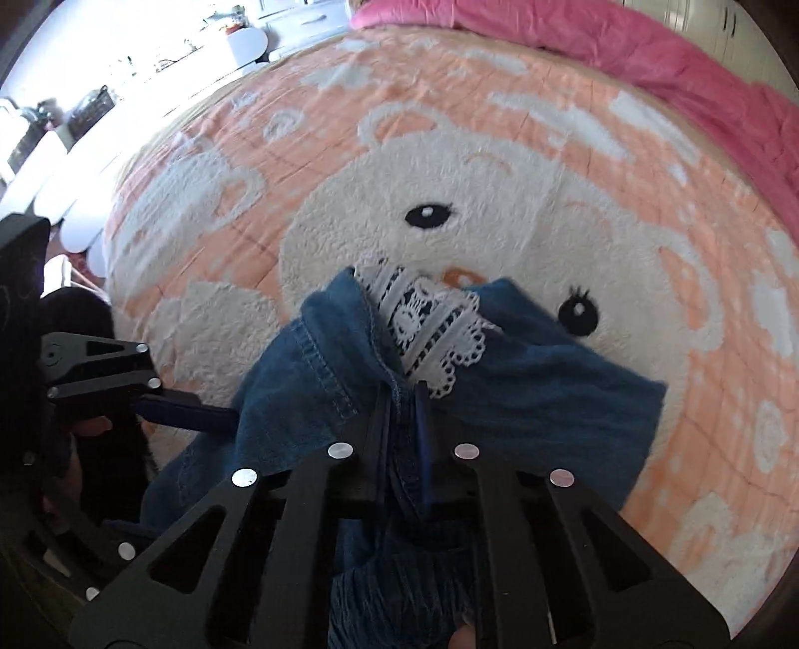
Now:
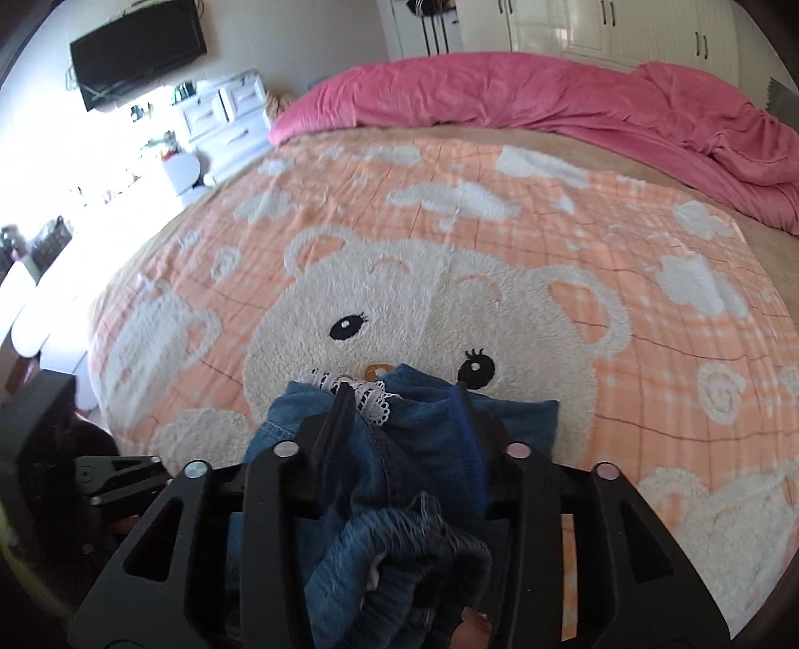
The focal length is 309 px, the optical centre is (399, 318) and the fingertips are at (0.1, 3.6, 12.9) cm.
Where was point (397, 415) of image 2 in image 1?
[493, 355]
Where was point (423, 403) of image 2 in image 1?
[533, 346]
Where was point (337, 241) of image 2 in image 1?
[427, 121]
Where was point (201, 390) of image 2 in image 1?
[223, 259]
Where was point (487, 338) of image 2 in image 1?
[594, 280]
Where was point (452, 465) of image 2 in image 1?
[546, 433]
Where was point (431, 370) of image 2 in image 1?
[530, 295]
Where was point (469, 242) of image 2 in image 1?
[581, 169]
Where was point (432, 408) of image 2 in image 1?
[544, 355]
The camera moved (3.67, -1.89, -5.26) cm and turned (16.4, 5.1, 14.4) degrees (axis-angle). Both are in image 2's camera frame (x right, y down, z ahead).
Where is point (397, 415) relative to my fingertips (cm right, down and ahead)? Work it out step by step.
In image 1: (493, 355)
Lens distortion: small
With the camera's turn undone = (493, 355) rotated by (-16.4, -5.1, -14.4) degrees = (487, 424)
Disparity in x = 487 − 397 = 90 px
Pixels from centre = 487 − 399 = 88 px
Depth = (focal length × move right − pixels from centre × move ahead) / disparity = (309 × 3.67 − 88 × (-5.26)) / 90 = (1134.03 − (-462.88)) / 90 = 1596.91 / 90 = 17.7 cm
Right of the camera = (x − centre x) × depth / focal length = (397 − 399) × 17.7 / 309 = -0.1 cm
Down from the camera = (y − centre y) × depth / focal length = (415 − 318) × 17.7 / 309 = 5.6 cm
Offset = (right, down, depth) − fingertips = (-0.1, 5.6, 17.7) − (0.1, 3.6, 12.9) = (-0.2, 2.0, 4.8) cm
Between the fingers? no
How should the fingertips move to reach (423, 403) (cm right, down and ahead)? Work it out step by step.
In image 1: (533, 346)
Lens distortion: small
With the camera's turn undone = (533, 346) rotated by (-16.4, -5.1, -14.4) degrees = (522, 404)
Disparity in x = 522 − 423 = 99 px
Pixels from centre = 522 − 399 = 123 px
Depth = (focal length × move right − pixels from centre × move ahead) / disparity = (309 × 3.67 − 123 × (-5.26)) / 99 = (1134.03 − (-646.98)) / 99 = 1781.01 / 99 = 18.0 cm
Right of the camera = (x − centre x) × depth / focal length = (423 − 399) × 18.0 / 309 = 1.4 cm
Down from the camera = (y − centre y) × depth / focal length = (403 − 318) × 18.0 / 309 = 5.0 cm
Offset = (right, down, depth) − fingertips = (1.4, 5.0, 18.0) − (0.1, 3.6, 12.9) = (1.3, 1.4, 5.1) cm
Between the fingers? no
